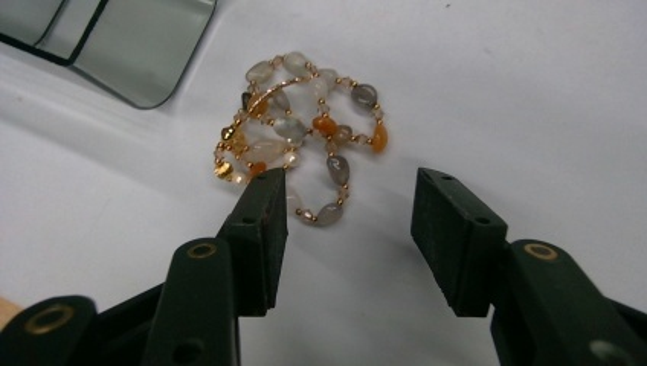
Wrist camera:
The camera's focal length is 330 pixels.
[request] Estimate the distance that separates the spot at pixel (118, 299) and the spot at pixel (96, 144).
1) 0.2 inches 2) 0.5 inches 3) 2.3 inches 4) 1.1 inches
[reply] 3)
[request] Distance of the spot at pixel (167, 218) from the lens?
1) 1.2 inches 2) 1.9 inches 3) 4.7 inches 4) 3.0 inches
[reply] 3)
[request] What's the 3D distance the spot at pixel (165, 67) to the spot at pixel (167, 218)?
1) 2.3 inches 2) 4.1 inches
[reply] 1)
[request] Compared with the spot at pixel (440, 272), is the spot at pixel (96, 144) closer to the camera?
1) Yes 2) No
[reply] 2)
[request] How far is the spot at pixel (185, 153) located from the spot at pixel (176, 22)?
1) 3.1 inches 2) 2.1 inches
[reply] 2)
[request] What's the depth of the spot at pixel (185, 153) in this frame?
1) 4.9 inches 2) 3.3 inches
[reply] 1)
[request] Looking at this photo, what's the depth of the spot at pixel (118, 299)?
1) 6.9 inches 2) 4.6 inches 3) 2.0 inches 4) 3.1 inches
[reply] 2)
